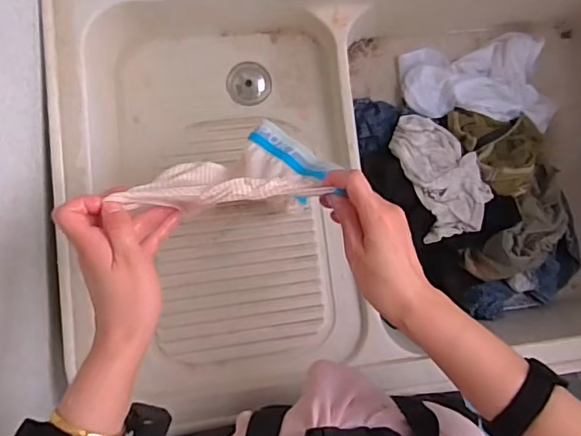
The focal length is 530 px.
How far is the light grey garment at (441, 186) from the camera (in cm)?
78.4
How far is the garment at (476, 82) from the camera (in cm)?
85.5
